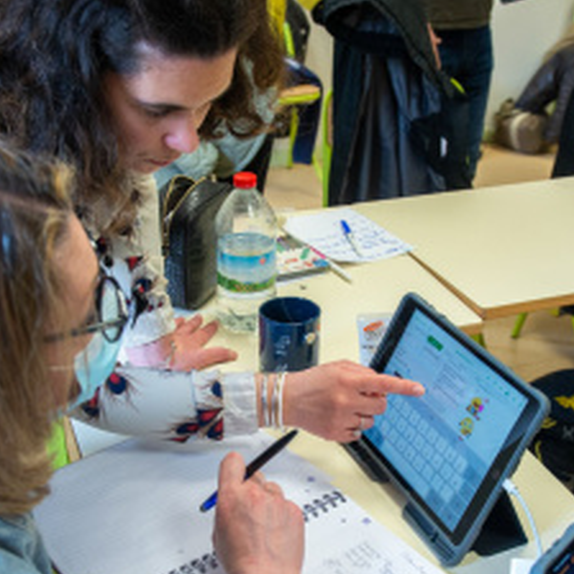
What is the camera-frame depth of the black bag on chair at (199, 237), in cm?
151.0
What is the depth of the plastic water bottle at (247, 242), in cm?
150.5
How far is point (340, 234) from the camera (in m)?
1.856
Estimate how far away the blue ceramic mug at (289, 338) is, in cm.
128.7
